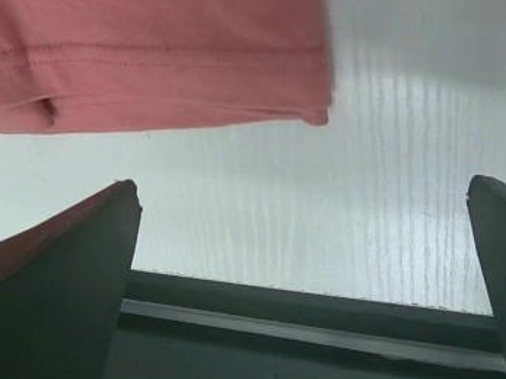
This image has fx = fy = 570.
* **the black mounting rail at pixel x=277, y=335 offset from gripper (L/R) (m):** 0.012 to the left
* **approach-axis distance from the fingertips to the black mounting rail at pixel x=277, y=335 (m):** 0.009
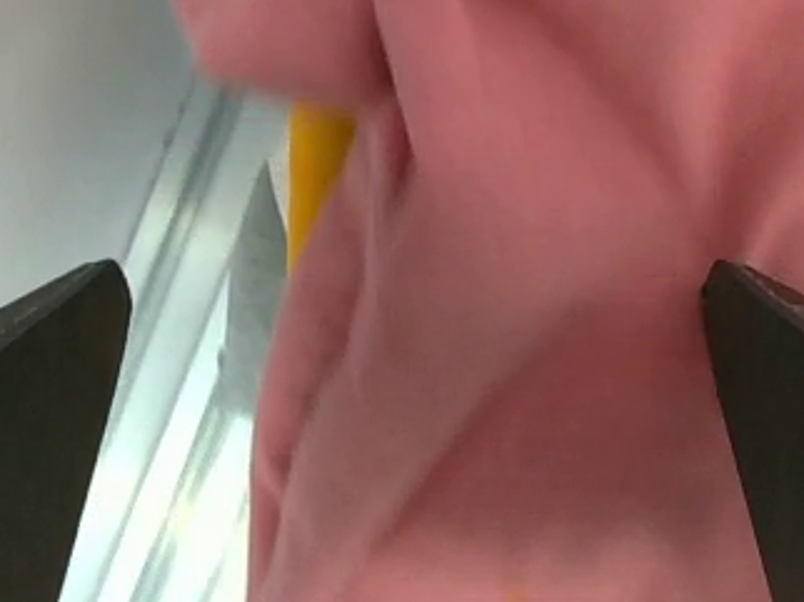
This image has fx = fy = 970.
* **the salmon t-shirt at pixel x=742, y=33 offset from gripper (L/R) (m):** 0.048 to the right
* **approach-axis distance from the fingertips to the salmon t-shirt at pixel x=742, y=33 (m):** 0.020
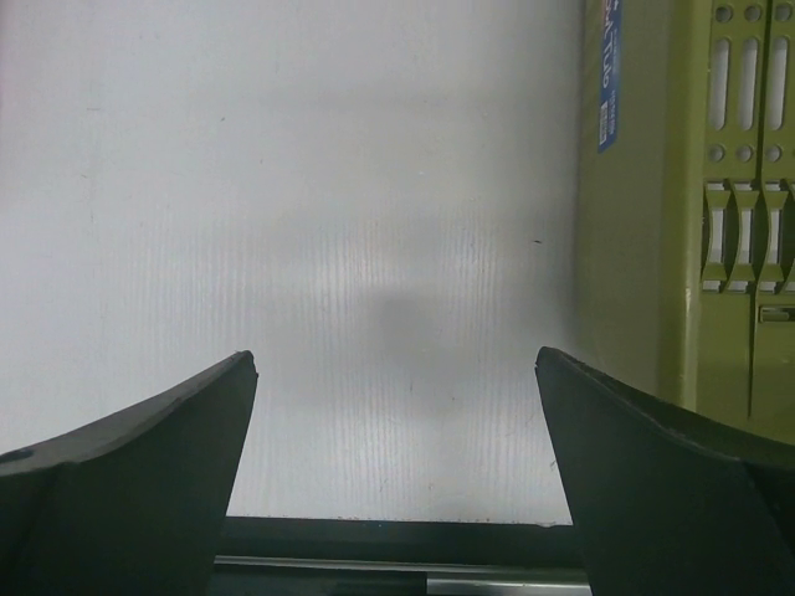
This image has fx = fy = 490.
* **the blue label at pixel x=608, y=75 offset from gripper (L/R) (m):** 0.097 to the right
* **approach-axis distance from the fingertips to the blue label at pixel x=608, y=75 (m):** 0.138
